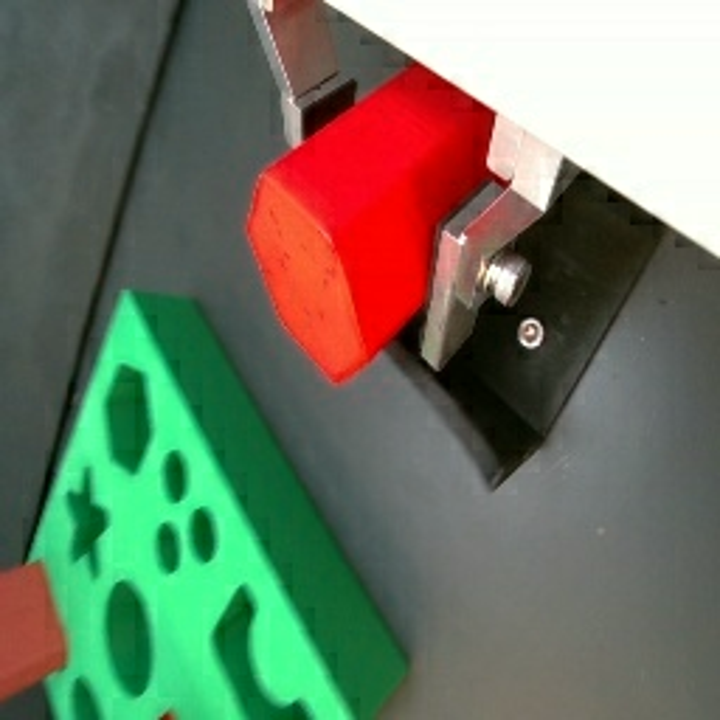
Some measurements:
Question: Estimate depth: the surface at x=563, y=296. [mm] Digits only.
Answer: 179

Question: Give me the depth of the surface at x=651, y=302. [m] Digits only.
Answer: 0.169

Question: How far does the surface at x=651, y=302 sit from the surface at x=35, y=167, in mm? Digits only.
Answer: 405

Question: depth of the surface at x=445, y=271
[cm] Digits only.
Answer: 11.4

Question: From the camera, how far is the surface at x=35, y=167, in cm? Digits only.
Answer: 33.3

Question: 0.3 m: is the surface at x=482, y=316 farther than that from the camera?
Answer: no

